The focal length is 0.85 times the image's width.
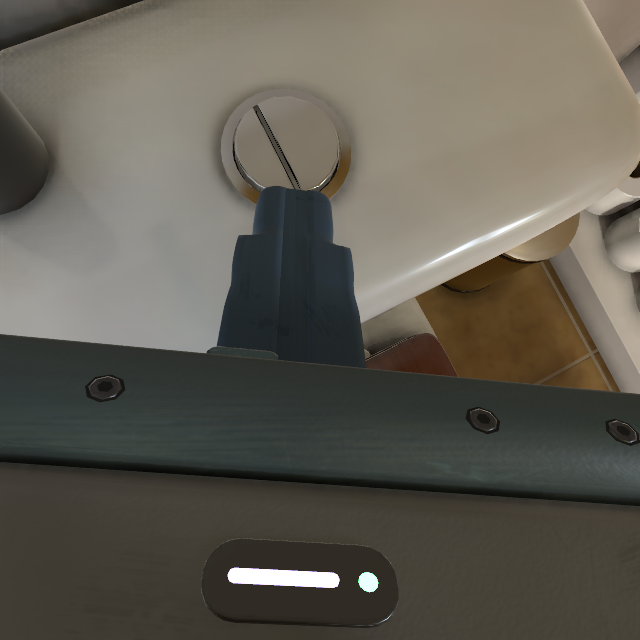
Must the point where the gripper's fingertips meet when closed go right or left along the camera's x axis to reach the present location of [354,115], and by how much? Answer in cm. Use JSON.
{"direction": "right", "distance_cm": 2.3}

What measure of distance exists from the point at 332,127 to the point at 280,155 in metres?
0.024

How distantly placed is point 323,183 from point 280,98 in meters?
0.039

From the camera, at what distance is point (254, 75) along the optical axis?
0.768ft

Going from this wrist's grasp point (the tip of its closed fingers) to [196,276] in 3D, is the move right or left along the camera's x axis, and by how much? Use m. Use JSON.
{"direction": "left", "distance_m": 0.041}

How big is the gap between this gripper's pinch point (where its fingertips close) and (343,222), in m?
0.072

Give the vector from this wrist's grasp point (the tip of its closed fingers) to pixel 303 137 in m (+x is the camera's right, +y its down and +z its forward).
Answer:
(0.002, -0.045, 0.062)

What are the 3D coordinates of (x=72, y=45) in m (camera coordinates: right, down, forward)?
(-0.102, -0.113, 0.226)

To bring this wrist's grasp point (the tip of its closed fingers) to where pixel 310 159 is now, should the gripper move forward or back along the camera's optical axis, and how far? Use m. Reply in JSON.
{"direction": "forward", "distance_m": 0.061}

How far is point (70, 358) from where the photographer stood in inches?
2.88

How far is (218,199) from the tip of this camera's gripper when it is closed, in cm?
7.4

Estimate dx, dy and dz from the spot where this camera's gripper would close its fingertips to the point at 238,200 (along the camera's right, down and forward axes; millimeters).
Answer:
(-25, -20, 64)

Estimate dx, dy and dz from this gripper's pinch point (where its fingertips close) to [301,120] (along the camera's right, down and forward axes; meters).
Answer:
(0.001, -0.052, 0.063)

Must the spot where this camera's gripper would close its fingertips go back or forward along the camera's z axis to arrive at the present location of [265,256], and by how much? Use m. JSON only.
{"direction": "back", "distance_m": 0.038}

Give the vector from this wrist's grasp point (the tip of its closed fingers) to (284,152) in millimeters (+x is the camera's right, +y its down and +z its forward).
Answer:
(-6, -38, 60)

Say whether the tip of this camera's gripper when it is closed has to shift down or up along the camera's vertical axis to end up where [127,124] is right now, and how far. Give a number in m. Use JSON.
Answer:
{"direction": "up", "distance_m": 0.050}

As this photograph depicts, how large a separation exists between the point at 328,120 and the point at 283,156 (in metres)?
0.025

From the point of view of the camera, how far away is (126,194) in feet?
0.721

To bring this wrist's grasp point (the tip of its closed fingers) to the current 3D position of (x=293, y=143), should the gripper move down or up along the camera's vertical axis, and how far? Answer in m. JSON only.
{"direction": "up", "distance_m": 0.042}

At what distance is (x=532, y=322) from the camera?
1.073 meters
